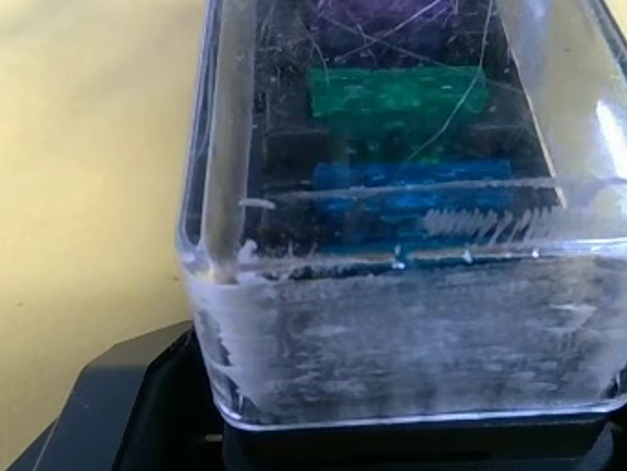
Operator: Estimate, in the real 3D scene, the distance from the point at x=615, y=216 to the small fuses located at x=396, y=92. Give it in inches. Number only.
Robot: 1.0
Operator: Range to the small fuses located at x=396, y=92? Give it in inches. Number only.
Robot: 2.9
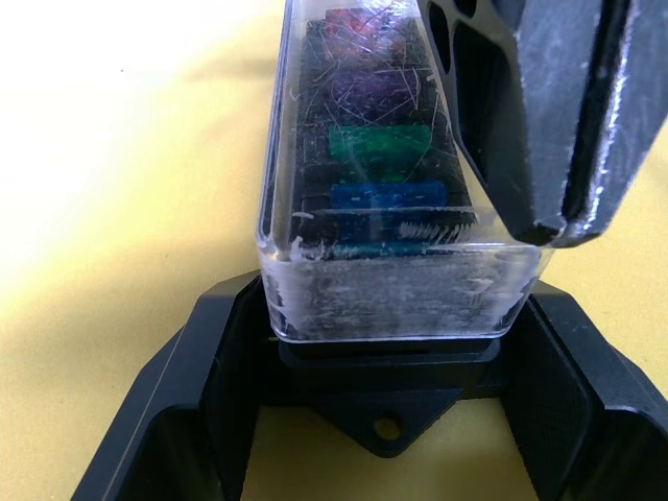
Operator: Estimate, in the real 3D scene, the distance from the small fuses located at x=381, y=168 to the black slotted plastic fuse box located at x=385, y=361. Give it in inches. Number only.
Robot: 1.3
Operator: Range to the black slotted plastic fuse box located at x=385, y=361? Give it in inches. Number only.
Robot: 2.8
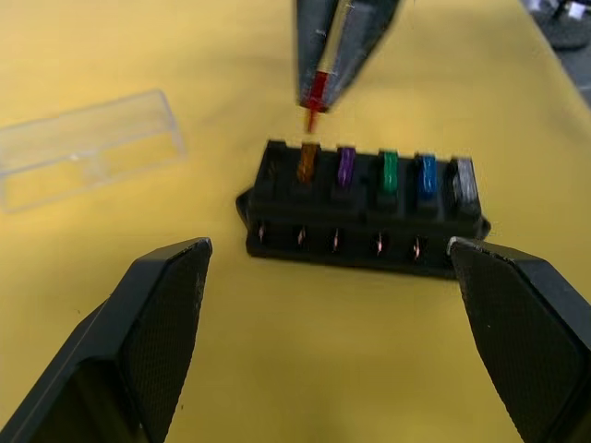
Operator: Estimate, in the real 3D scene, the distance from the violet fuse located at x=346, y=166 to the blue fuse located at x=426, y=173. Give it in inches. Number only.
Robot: 1.3
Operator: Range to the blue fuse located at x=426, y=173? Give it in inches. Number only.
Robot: 5.8
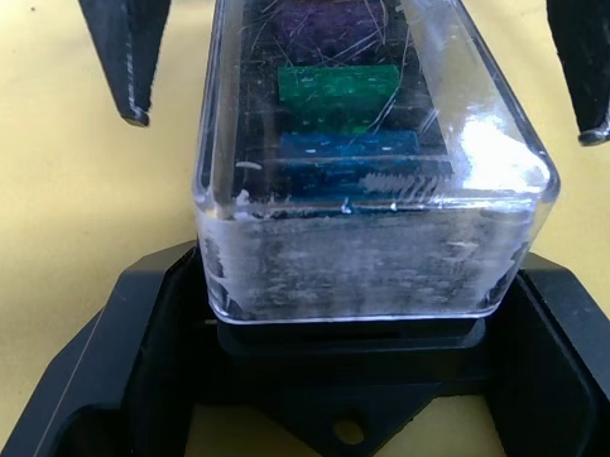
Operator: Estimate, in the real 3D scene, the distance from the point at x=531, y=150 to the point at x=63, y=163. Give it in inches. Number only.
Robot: 4.2
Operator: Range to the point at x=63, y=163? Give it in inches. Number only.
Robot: 4.7
